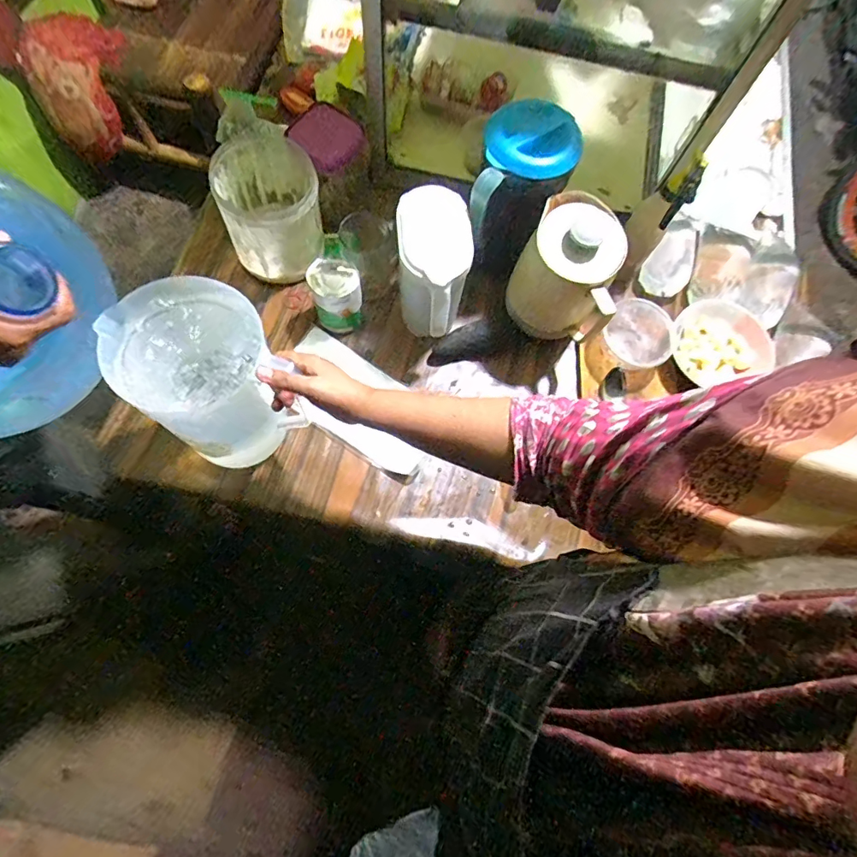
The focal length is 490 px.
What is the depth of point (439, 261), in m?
0.65
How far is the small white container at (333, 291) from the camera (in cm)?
78.0
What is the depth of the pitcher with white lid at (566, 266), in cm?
72.9
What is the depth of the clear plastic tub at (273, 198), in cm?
76.9
